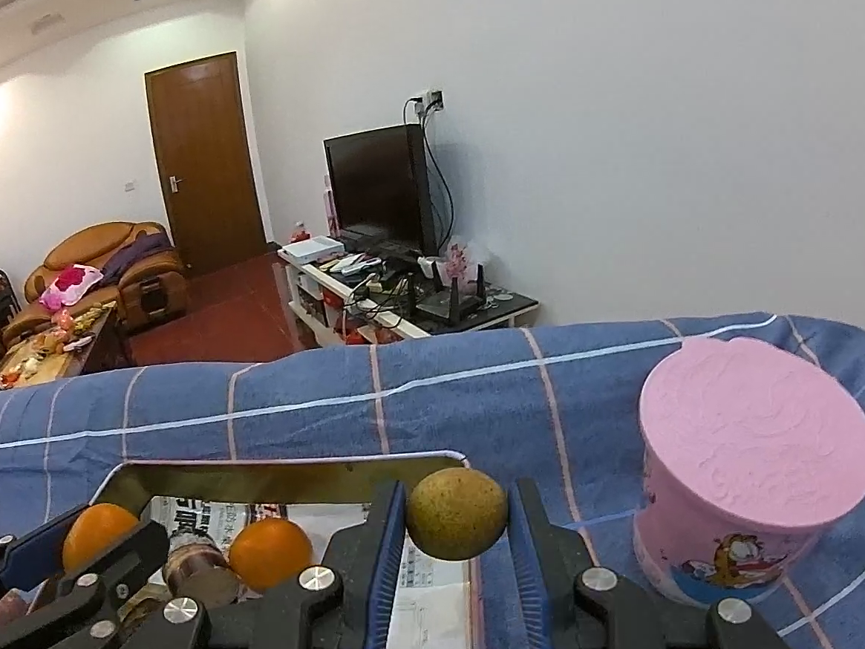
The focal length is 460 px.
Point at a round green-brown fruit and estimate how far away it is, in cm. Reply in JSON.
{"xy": [459, 514], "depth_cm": 10.8}
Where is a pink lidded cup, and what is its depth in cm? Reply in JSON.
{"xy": [754, 478], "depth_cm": 12.2}
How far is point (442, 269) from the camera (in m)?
1.35
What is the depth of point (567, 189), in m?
1.07
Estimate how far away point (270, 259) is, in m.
3.88
